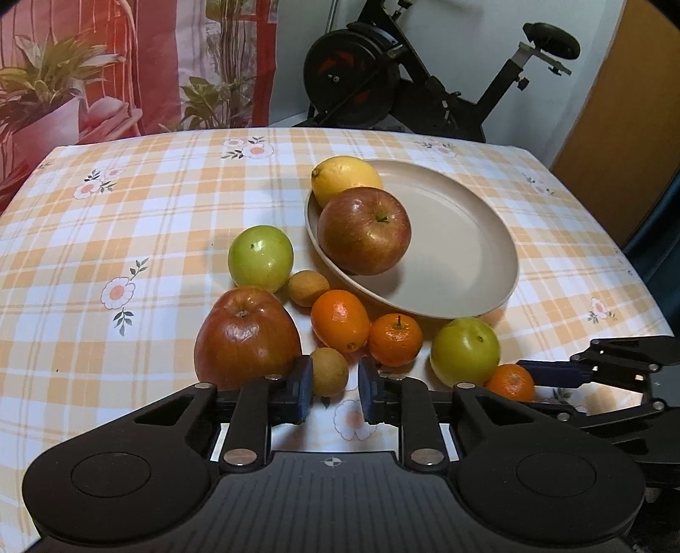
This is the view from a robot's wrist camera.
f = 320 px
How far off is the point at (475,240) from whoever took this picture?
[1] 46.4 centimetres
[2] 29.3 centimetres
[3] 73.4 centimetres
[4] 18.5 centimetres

[2]

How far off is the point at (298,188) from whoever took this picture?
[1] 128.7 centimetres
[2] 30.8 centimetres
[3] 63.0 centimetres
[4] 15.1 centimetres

[2]

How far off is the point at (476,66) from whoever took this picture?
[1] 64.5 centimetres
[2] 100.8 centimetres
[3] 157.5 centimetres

[2]

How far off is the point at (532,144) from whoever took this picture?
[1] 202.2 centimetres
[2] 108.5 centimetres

[2]

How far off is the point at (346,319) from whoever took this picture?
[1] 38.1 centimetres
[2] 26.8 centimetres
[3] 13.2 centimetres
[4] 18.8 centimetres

[4]

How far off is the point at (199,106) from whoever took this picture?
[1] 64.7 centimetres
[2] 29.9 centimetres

[1]

